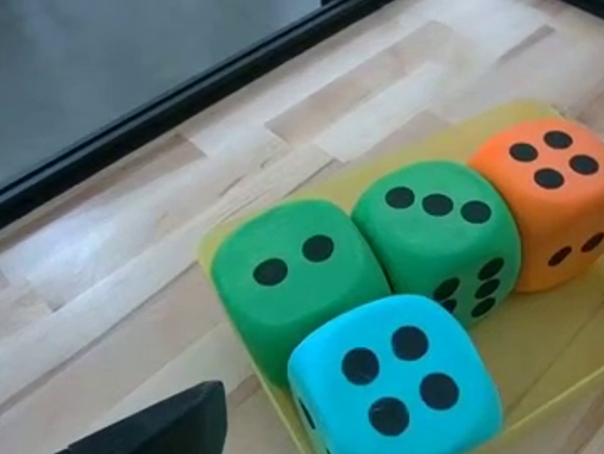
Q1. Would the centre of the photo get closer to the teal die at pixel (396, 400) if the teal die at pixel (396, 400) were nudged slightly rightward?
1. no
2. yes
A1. 1

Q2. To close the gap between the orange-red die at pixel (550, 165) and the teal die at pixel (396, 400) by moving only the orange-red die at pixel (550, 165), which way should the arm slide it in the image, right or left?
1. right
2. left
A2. 2

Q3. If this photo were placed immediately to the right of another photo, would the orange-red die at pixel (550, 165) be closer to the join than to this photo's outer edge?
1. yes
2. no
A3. 2

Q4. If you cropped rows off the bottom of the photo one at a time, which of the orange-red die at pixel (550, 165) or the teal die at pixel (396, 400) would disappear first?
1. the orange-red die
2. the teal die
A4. 2

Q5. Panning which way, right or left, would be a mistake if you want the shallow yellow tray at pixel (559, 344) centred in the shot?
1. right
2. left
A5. 2

